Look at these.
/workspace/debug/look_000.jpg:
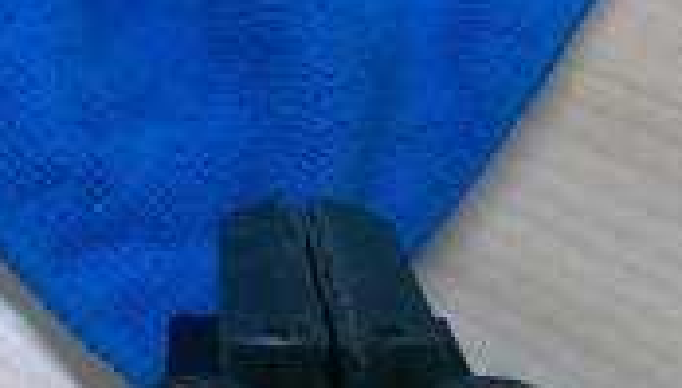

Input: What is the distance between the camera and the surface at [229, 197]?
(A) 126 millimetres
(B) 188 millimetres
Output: A
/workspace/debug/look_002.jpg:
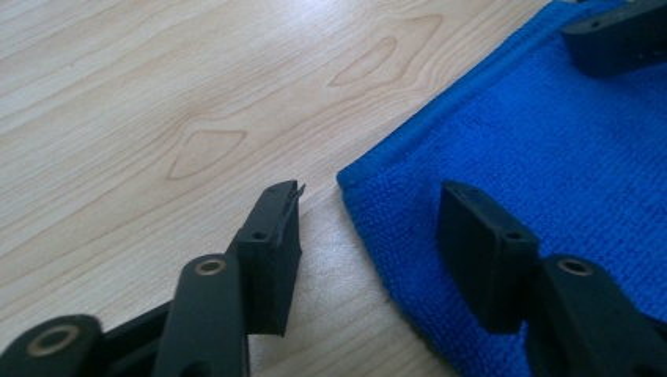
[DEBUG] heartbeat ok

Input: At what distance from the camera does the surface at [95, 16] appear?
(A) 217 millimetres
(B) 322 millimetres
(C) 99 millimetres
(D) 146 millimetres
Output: D
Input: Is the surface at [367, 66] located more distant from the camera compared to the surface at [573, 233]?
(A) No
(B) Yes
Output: B
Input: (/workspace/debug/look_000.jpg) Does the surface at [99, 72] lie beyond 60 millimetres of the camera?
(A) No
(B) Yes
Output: B
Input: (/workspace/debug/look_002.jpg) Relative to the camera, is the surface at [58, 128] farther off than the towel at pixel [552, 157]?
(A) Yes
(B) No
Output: A
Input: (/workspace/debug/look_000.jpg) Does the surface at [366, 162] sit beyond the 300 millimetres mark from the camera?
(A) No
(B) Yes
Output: A
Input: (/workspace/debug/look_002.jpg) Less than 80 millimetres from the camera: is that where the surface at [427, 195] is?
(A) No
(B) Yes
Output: A
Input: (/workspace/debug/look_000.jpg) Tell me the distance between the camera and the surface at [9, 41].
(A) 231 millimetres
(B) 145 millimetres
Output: B
